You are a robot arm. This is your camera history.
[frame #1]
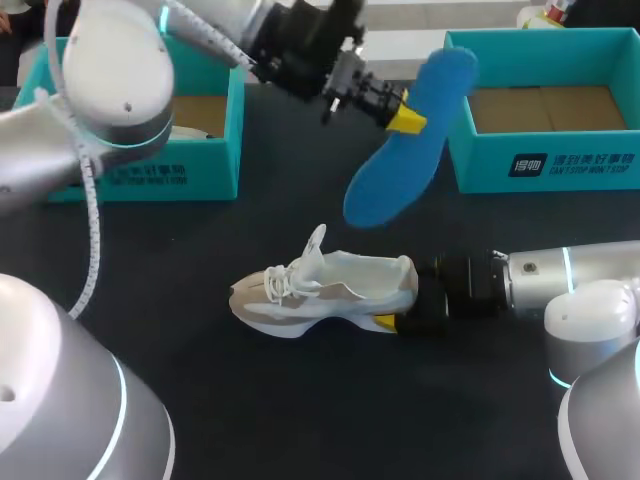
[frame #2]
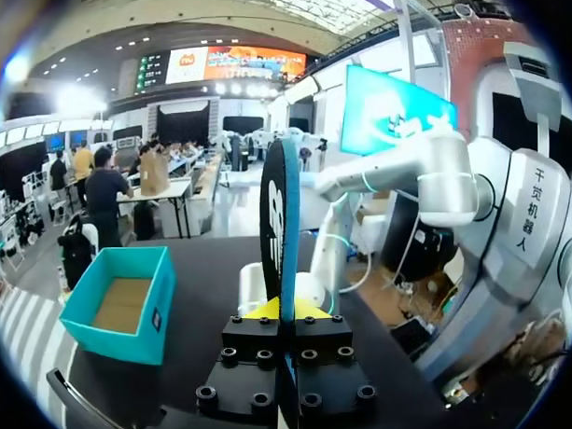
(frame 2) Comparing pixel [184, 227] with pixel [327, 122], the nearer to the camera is pixel [184, 227].
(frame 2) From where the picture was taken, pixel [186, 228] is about 2.23 meters away.
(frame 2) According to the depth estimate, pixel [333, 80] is 3.87 meters from the camera.
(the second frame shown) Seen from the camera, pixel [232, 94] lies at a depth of 5.48 meters.
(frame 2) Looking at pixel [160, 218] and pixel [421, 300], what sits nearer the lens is pixel [421, 300].
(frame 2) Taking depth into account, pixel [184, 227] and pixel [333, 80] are 4.46 meters apart.
